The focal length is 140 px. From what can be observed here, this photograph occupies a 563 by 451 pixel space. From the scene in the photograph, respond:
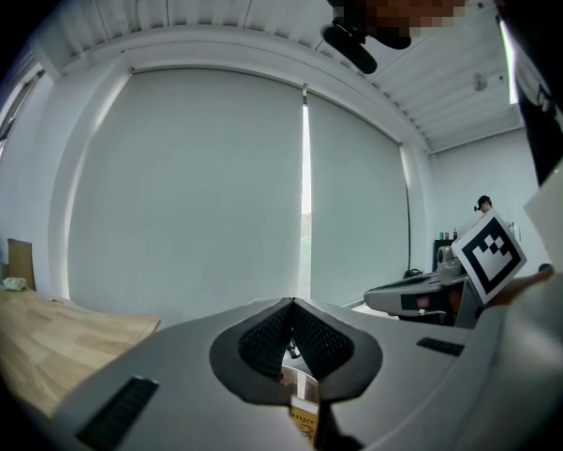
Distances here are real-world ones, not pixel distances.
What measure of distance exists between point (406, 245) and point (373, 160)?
1.204 m

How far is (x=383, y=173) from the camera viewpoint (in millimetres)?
1382

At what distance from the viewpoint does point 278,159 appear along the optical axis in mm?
976

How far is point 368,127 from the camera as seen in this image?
4.522 feet

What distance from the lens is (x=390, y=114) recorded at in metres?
1.249

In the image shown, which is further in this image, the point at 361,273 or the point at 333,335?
the point at 361,273

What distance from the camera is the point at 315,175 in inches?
40.46

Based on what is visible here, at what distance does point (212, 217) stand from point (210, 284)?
40.0 centimetres

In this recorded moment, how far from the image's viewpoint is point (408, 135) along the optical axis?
1460 mm

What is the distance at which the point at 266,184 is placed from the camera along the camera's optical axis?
0.935 m

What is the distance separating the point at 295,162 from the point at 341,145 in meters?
0.548

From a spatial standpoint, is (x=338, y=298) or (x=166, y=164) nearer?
(x=166, y=164)

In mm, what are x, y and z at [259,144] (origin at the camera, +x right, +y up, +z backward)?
(-165, 575, -928)

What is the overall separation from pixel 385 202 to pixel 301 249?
1.166m

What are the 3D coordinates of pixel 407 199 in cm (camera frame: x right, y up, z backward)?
(182.3, 38.7, -159.3)

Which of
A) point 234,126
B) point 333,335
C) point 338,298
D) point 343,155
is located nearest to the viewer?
point 333,335

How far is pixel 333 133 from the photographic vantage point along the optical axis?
44.79 inches

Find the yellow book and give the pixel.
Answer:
(306,422)
